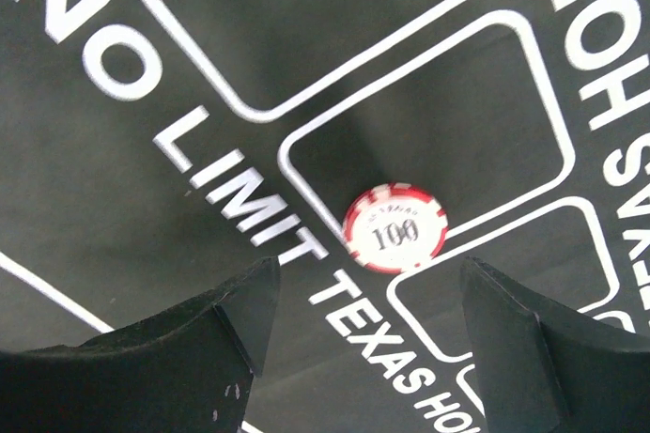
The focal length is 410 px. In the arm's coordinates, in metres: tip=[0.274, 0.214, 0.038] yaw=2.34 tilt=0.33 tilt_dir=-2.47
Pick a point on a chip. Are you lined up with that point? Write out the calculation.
Chip: pixel (394, 221)
Where the gripper would land: (367, 237)
Error right in the picture ≈ 0.010 m
Error up in the picture ≈ 0.008 m
Picture right, in the arm's axes = (cos(yaw), sin(yaw)) = (cos(2.34), sin(2.34)) = (-0.696, 0.718)
Picture up, in the arm's axes = (-sin(yaw), cos(yaw)) = (-0.718, -0.696)
Move = error right × picture right + error up × picture up = 0.010 × (-0.696, 0.718) + 0.008 × (-0.718, -0.696) = (-0.013, 0.002) m
Target = tip + move = (0.274, 0.214) + (-0.013, 0.002) = (0.261, 0.216) m
Distance to move = √((-0.013)² + 0.002²) = 0.013 m
Lined up (within 0.02 m)? 0.013 < 0.02, so yes
